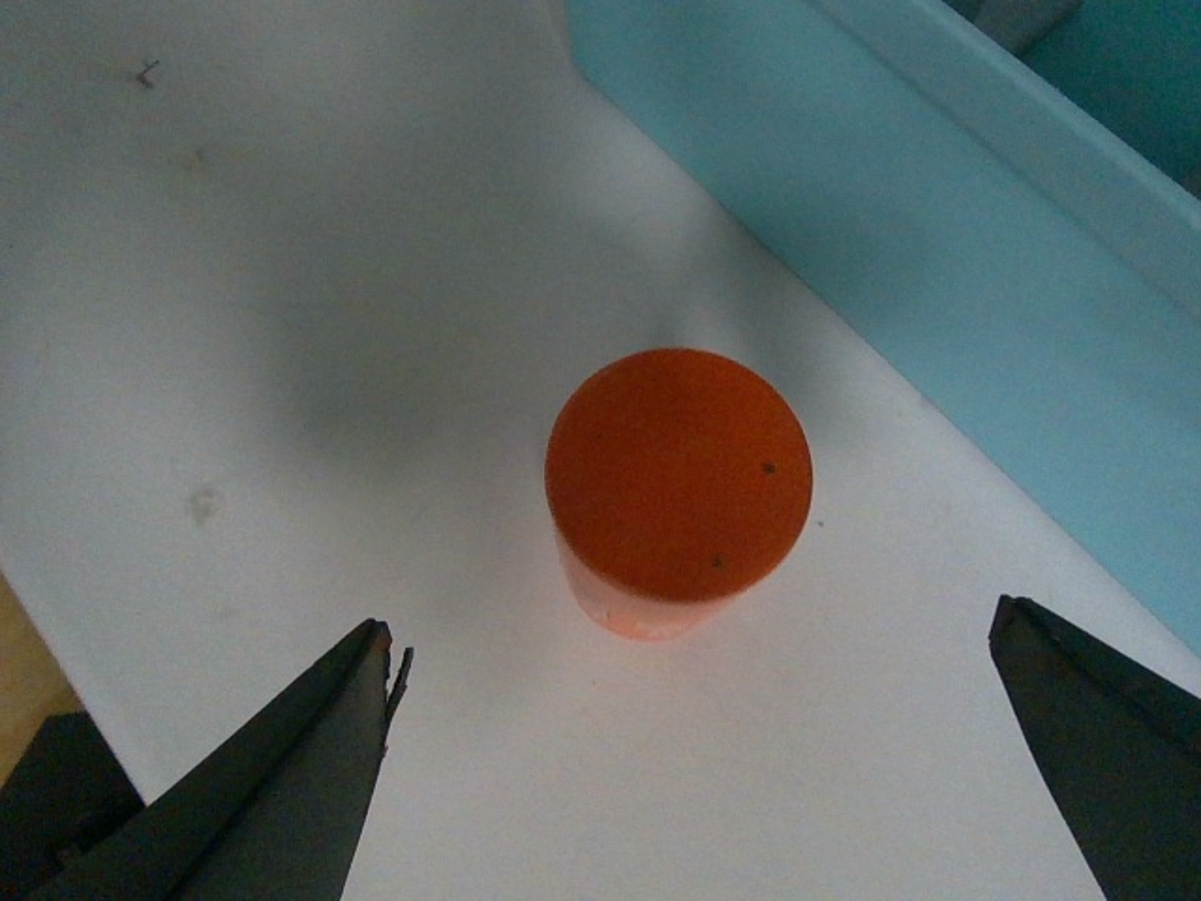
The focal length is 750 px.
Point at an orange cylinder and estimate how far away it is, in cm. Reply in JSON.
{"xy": [678, 477], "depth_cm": 12.6}
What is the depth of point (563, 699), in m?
0.193
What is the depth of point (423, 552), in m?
0.203
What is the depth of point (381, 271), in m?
0.231
